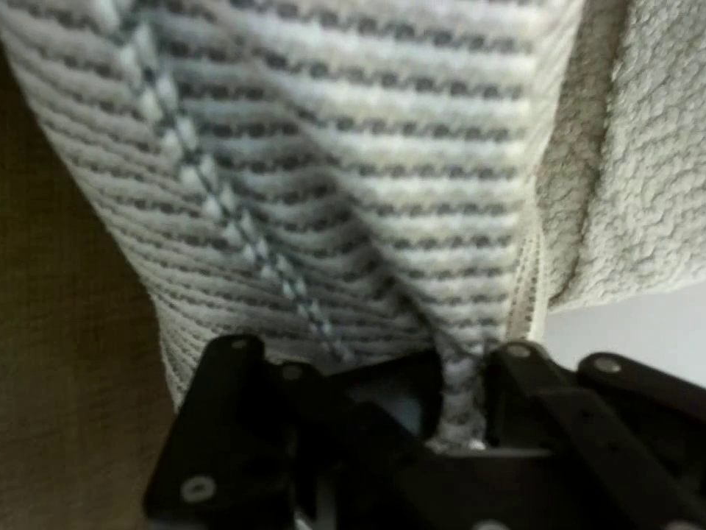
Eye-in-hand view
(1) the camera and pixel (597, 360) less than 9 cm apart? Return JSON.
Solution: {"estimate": false}
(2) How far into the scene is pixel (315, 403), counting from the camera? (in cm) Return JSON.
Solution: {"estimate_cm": 10.5}
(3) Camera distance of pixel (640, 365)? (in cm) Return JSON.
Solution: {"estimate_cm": 11.9}
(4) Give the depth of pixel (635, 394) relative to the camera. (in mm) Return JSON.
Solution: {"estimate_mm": 111}
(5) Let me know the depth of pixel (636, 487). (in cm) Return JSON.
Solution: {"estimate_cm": 7.6}
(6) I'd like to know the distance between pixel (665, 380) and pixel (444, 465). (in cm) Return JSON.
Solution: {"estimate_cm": 6.1}
